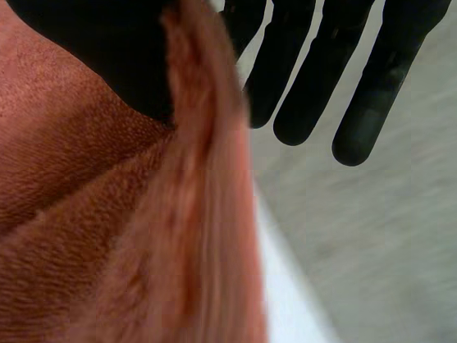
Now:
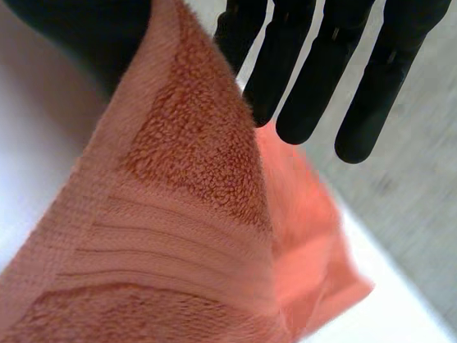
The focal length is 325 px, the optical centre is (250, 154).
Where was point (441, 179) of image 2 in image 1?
[378, 254]
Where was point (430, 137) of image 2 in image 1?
[374, 215]
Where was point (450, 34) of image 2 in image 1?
[407, 126]
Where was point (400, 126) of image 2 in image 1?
[351, 199]
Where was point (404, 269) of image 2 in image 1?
[333, 326]
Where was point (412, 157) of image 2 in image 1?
[356, 229]
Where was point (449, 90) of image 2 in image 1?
[397, 177]
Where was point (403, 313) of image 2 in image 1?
out of view
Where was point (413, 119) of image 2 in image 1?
[364, 195]
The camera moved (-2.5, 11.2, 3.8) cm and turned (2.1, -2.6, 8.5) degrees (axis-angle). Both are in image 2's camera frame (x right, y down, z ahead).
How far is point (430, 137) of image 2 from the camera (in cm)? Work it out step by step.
Same point in image 1: (374, 215)
Lens distortion: small
With the camera's turn undone = (374, 215) rotated by (-2.1, 2.6, -8.5) degrees = (401, 208)
Shift in y = 208 - 137 = 71 px
Pixels from centre = 208 - 154 = 54 px
Depth = (focal length * move down - pixels from centre * move ahead) / shift = (325 * 11.2 - 54 * 3.8) / 71 = (3640 - 205.2) / 71 = 3434.8 / 71 = 48.4 cm
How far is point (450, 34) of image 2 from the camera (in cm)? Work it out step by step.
Same point in image 1: (407, 126)
Lens distortion: small
With the camera's turn undone = (407, 126) rotated by (-2.1, 2.6, -8.5) degrees = (420, 113)
Shift in y = 113 - 34 = 79 px
Pixels from centre = 113 - 154 = -41 px
Depth = (focal length * move down - pixels from centre * move ahead) / shift = (325 * 11.2 - (-41) * 3.8) / 79 = (3640 - (-155.8)) / 79 = 3795.8 / 79 = 48.0 cm
